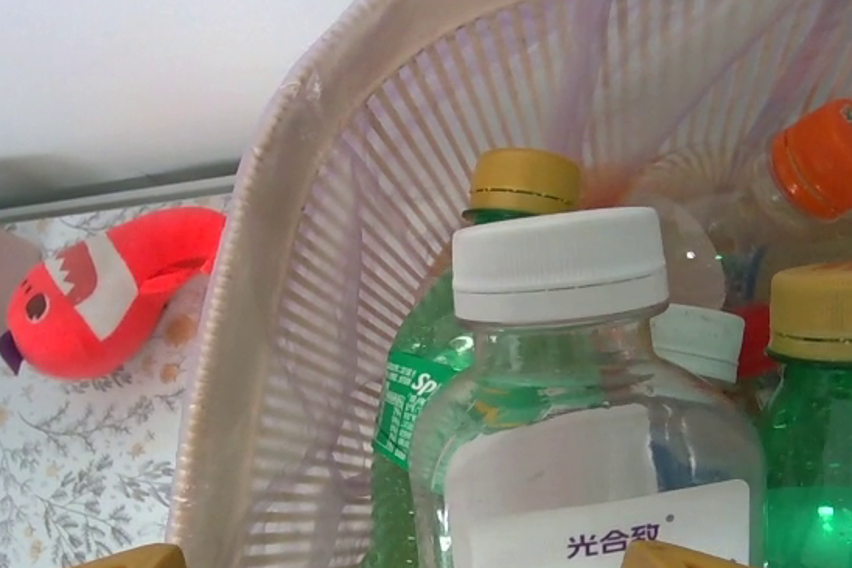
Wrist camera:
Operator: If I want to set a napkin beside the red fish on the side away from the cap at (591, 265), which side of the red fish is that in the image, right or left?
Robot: left
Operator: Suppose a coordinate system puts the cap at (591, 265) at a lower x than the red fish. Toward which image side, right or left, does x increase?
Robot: left
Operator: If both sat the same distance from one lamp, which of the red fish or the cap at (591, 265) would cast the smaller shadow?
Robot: the cap
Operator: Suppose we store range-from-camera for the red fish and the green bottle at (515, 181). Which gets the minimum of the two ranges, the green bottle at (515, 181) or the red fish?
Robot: the green bottle
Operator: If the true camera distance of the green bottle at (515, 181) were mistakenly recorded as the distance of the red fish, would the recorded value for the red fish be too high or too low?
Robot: too low
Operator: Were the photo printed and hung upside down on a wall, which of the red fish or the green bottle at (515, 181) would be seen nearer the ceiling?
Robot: the red fish
